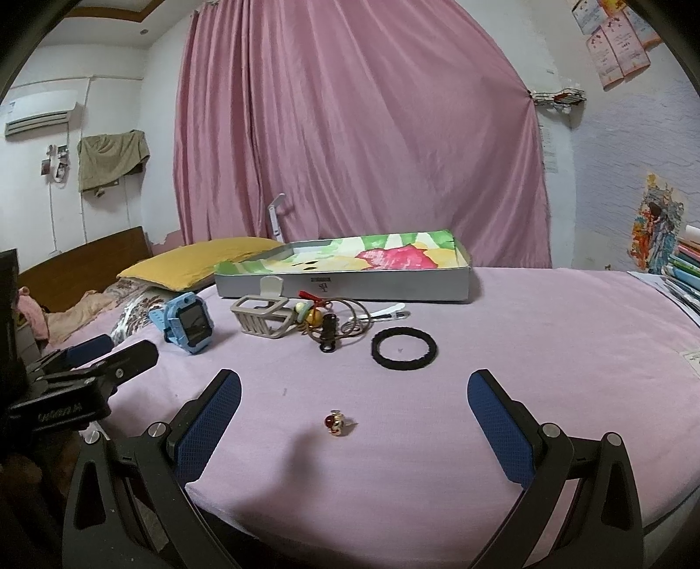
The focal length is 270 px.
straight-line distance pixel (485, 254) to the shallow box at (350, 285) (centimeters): 139.4
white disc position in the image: No white disc visible.
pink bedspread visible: Yes.
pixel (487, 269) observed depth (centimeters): 38.5
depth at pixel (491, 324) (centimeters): 22.1
